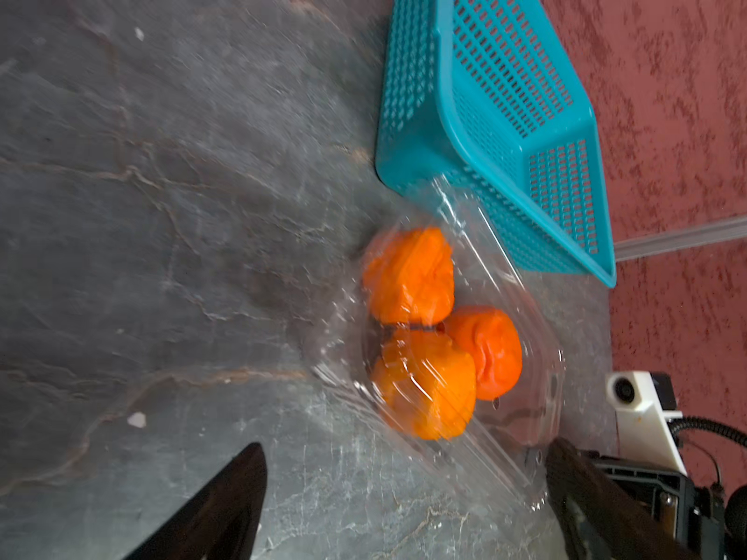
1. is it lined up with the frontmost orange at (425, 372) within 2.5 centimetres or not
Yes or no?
no
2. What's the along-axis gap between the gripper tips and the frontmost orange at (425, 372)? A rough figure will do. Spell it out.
nine centimetres
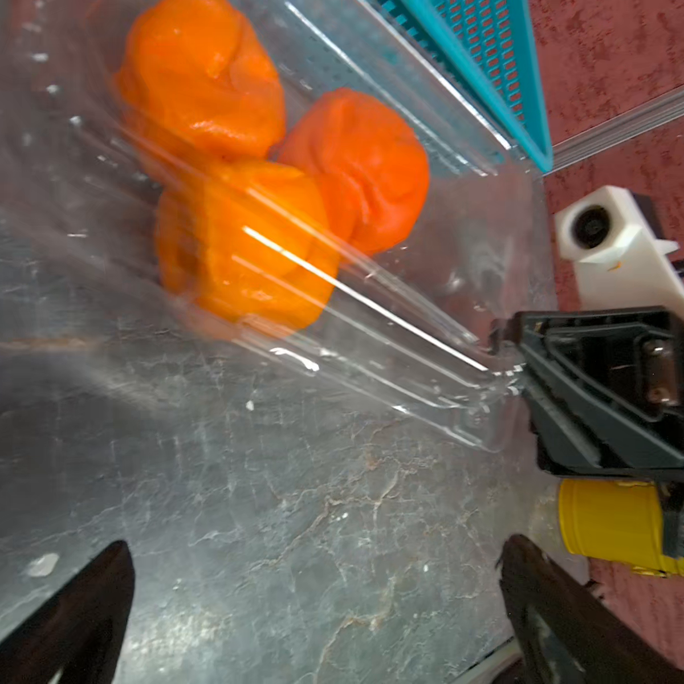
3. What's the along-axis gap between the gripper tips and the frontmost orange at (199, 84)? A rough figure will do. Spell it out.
ten centimetres
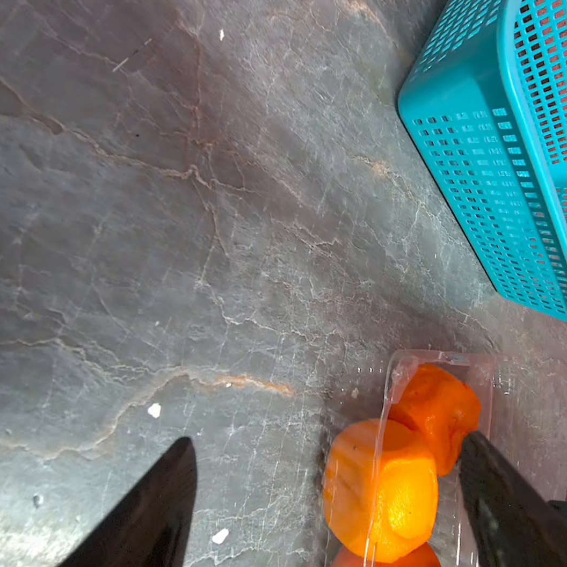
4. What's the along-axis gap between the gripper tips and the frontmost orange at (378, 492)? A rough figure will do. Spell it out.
six centimetres
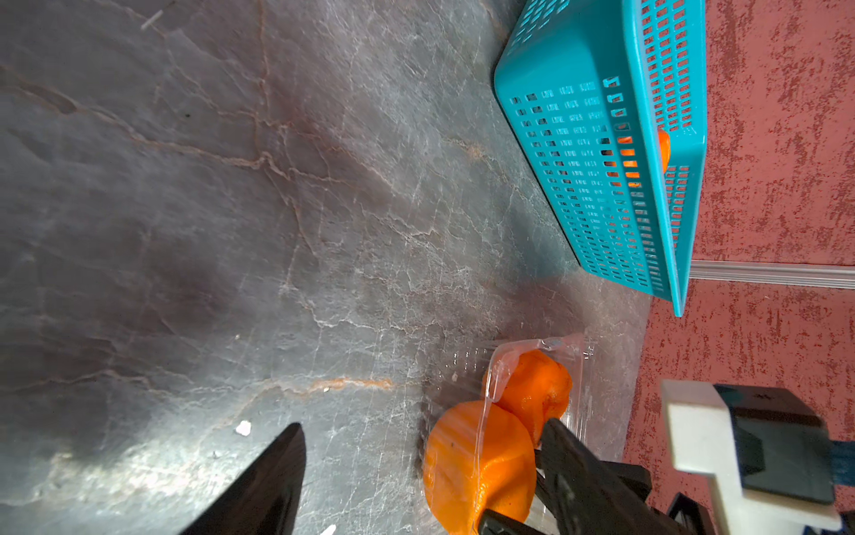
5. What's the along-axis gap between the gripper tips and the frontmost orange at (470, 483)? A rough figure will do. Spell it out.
four centimetres
